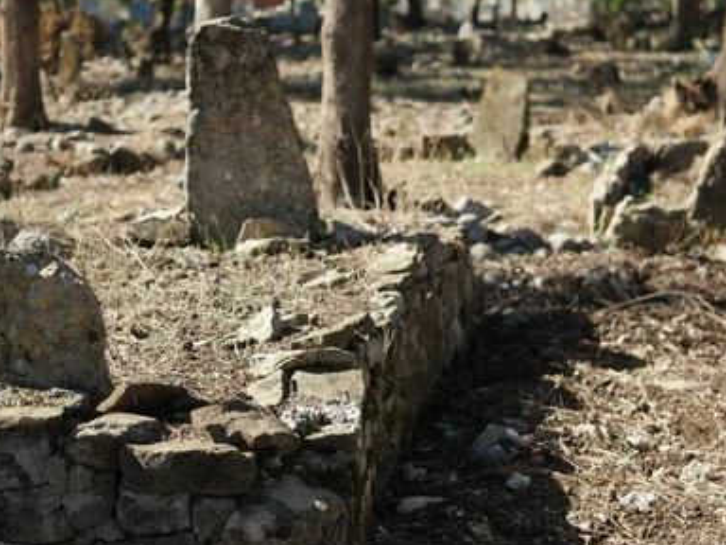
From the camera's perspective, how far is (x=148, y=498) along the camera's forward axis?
4.72 metres

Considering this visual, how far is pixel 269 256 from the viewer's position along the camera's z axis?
24.2ft

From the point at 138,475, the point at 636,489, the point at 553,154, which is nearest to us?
the point at 138,475

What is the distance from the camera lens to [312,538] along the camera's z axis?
4.71 meters

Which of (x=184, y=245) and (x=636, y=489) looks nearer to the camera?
(x=636, y=489)

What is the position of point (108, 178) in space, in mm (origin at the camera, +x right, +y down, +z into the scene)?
(-2247, -827, 12446)

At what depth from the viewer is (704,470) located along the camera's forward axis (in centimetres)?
617

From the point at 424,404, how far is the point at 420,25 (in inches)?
1180

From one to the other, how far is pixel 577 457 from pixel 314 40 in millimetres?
24413

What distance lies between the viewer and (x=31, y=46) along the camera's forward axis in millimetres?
15805

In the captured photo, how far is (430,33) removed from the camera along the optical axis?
117 ft

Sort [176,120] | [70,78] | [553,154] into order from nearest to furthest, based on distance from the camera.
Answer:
[553,154] < [176,120] < [70,78]

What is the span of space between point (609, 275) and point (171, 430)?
4962 mm

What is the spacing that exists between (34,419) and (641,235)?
6209 mm

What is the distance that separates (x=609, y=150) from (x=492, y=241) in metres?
3.91

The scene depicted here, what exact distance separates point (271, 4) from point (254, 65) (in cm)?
5564

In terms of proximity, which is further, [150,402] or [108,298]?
[108,298]

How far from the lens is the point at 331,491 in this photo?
193 inches

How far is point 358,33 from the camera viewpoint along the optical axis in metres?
9.88

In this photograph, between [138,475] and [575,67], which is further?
[575,67]

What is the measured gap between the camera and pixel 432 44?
29.7m

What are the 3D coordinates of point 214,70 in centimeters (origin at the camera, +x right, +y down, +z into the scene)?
(-80, -109, 760)

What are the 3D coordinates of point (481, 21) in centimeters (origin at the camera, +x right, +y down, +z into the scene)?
(333, -706, 3958)
